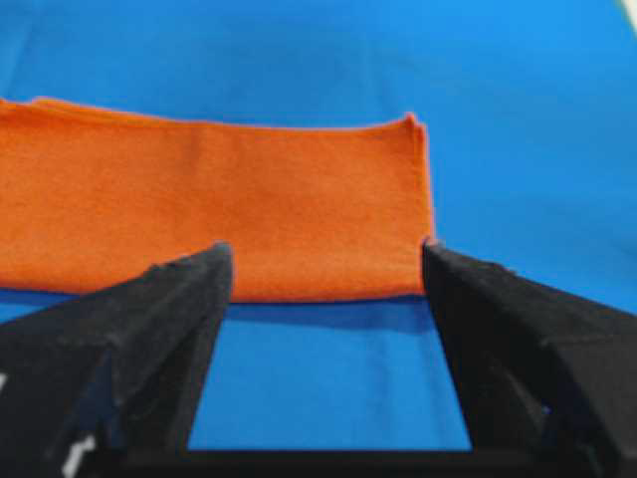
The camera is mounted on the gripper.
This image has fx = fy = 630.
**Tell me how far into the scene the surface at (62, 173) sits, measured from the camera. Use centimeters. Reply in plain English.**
The distance between the lens and the surface at (62, 173) is 41.0 cm.

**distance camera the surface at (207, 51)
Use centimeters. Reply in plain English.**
The surface at (207, 51) has a depth from the camera of 50.4 cm.

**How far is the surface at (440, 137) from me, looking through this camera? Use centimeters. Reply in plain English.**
Measured from the camera, the surface at (440, 137) is 46.4 cm away.

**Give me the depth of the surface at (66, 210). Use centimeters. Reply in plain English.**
The surface at (66, 210) appears at a camera distance of 39.2 cm.

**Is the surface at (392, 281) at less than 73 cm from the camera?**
Yes.

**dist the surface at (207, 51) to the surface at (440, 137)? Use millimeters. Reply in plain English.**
The 3D distance between the surface at (207, 51) and the surface at (440, 137) comes to 196 mm.

